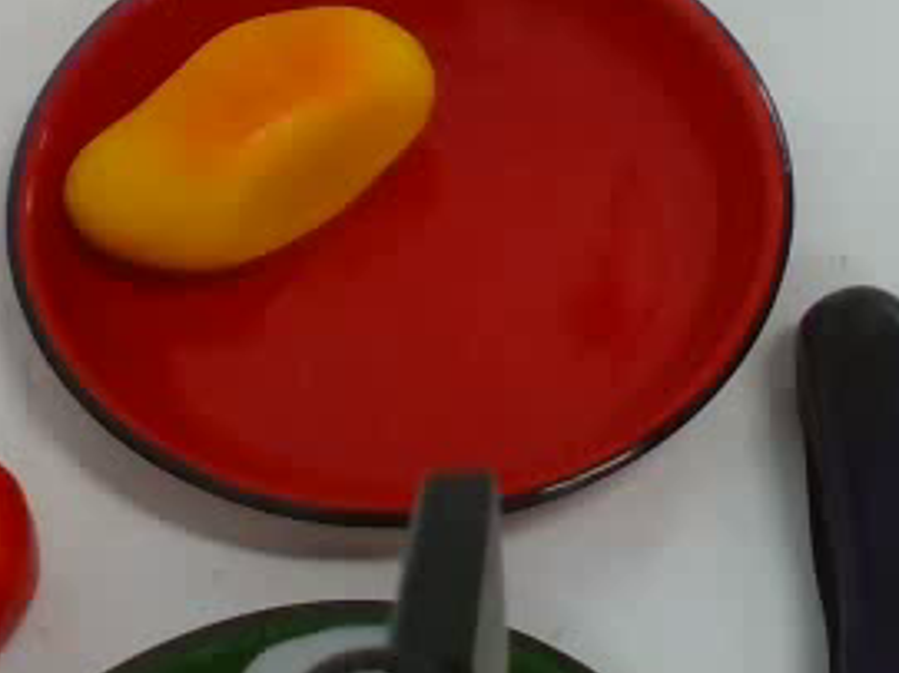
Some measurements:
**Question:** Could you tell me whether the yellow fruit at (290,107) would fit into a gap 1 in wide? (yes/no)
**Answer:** no

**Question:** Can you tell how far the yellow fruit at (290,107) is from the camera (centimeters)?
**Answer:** Somewhere near 60.9 cm.

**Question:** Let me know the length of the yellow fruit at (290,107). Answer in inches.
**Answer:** 4.4 in, roughly.

